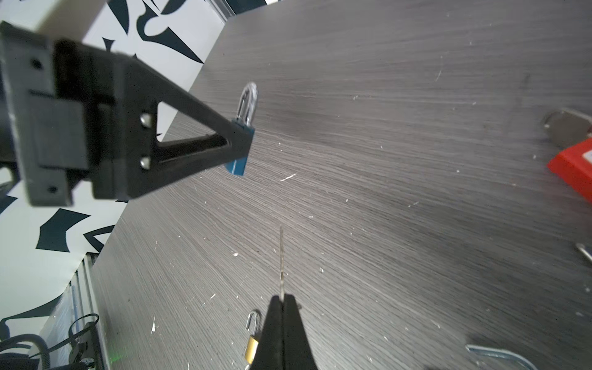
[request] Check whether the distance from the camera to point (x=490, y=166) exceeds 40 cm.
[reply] No.
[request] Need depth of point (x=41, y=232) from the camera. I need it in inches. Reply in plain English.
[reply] Along the camera's viewing axis, point (x=41, y=232) is 18.8 in out.
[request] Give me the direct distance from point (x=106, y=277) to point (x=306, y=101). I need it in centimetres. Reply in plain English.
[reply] Between point (x=106, y=277) and point (x=306, y=101), the distance is 53.1 cm.
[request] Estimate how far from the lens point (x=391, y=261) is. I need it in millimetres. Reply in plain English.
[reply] From the viewpoint of this photo, point (x=391, y=261) is 178 mm away.
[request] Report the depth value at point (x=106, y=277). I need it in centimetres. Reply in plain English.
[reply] Point (x=106, y=277) appears at a camera distance of 44.7 cm.
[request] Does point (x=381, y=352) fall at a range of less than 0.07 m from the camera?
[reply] No.
